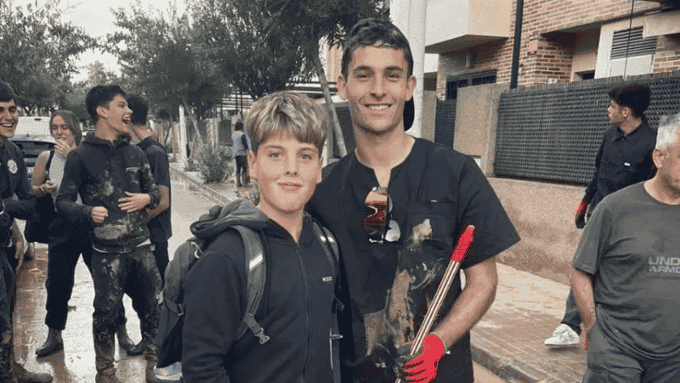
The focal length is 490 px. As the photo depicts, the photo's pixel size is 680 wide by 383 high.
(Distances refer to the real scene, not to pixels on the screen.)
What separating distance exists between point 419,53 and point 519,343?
312 centimetres

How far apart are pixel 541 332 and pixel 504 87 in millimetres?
4340

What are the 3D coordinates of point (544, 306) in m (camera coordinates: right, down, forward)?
(2.34, 1.32, 5.57)

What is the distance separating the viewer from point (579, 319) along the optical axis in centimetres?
436

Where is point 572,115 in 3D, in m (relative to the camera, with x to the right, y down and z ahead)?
(3.18, -1.04, 6.63)

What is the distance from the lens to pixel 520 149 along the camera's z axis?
7.43 metres

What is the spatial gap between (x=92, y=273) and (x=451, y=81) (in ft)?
39.1

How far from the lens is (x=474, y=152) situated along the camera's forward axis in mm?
8141

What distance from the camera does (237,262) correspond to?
149 cm

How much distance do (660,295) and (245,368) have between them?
2.02m

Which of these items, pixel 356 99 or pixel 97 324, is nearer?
pixel 356 99

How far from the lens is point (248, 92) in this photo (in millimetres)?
14641

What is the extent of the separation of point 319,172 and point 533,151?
6251mm

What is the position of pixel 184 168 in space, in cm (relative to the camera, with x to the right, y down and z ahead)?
(-766, -114, 2392)

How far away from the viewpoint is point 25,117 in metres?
11.3

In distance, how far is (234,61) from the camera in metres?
13.4

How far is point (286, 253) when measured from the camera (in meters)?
1.63

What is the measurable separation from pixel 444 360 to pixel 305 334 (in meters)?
0.53

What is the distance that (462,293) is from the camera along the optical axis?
5.80 ft

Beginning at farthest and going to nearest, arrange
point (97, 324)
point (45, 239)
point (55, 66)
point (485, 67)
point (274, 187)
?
1. point (55, 66)
2. point (485, 67)
3. point (45, 239)
4. point (97, 324)
5. point (274, 187)

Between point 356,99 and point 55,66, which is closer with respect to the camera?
point 356,99

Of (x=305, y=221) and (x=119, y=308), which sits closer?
(x=305, y=221)

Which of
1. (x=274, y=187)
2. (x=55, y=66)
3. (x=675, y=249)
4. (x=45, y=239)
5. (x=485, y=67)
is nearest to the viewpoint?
(x=274, y=187)
